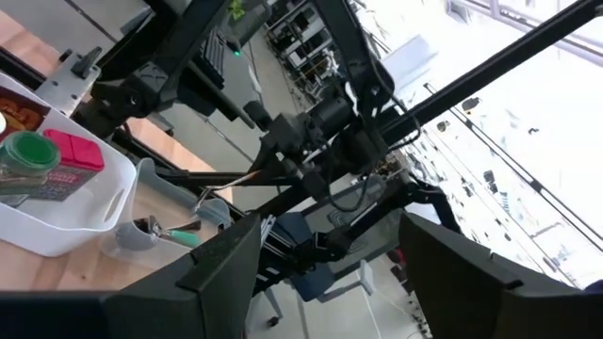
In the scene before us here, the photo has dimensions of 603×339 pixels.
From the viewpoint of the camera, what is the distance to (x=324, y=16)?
0.420m

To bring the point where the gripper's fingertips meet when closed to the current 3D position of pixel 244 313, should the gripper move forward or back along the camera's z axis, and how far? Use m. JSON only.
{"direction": "back", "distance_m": 0.023}

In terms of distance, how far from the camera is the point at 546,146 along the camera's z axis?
135.33 inches

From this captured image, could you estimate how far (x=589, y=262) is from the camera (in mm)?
2936

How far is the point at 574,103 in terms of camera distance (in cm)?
301.6

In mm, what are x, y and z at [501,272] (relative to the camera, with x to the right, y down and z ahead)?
(42, 21, 64)

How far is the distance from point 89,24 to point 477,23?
4001 mm

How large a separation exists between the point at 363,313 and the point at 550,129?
9.705 ft

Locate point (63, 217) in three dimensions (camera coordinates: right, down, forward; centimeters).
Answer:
(-31.2, 5.8, 39.2)

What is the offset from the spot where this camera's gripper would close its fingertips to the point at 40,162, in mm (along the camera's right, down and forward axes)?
(-266, -29, 184)

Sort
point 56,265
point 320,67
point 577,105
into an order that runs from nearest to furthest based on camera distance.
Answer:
point 56,265
point 577,105
point 320,67

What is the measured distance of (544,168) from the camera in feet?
11.479

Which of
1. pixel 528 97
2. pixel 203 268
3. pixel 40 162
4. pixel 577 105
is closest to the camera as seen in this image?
pixel 203 268

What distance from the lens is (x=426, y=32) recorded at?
4035 millimetres

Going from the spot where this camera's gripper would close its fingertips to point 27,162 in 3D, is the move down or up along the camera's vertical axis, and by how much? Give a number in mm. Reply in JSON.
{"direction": "up", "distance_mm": 28}

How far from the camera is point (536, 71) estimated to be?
333.1 centimetres

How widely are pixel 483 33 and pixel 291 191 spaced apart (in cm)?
401.6

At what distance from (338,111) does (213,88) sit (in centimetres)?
61.2

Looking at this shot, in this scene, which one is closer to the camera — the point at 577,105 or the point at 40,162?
the point at 40,162

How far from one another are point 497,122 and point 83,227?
448.3cm

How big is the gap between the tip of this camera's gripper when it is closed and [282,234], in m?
0.792

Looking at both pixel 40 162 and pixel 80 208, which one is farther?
pixel 80 208

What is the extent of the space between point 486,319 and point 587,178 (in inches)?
162.40

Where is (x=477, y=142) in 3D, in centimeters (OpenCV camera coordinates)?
(226.8, -39.1, 397.6)

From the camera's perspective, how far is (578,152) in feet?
10.204

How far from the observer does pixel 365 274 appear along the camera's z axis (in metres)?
1.667

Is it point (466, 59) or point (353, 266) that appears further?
point (466, 59)
